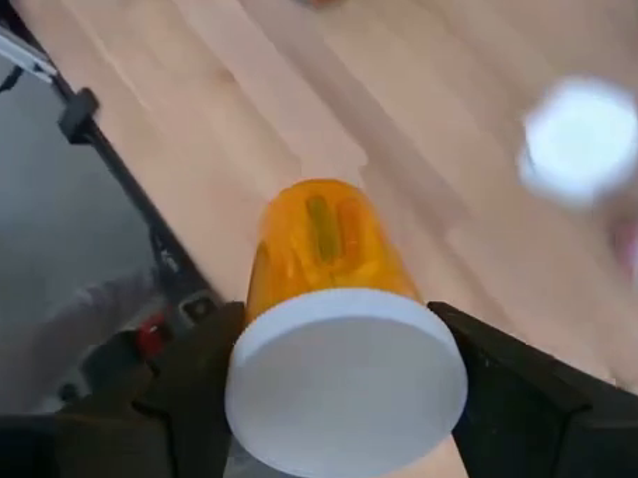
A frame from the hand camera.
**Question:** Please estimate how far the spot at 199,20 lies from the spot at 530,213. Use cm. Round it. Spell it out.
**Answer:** Thirty-two centimetres

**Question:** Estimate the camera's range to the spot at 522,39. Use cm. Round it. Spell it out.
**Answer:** Twenty-seven centimetres

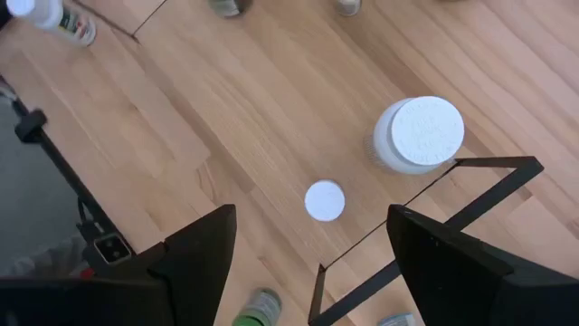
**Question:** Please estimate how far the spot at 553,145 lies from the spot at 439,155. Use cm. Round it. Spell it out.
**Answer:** Twenty-six centimetres

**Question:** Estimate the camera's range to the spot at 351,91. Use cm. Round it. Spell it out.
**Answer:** Thirty-five centimetres

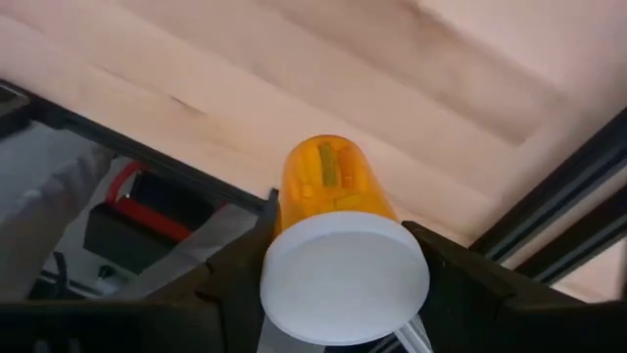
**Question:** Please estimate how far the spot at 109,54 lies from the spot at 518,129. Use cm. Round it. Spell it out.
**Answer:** Thirty-one centimetres

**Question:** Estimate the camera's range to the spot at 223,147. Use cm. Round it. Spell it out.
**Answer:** Twenty-seven centimetres

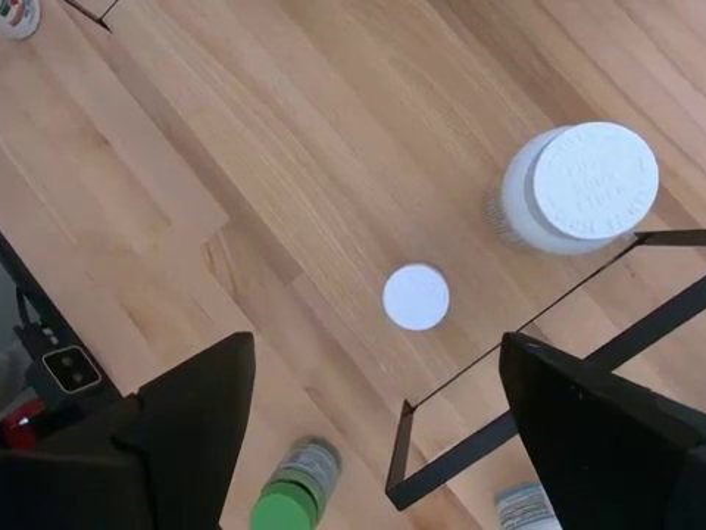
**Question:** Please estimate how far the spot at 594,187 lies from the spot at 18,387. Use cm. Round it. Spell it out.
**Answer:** One hundred thirty-two centimetres

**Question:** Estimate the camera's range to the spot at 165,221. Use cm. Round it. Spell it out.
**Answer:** Forty-four centimetres

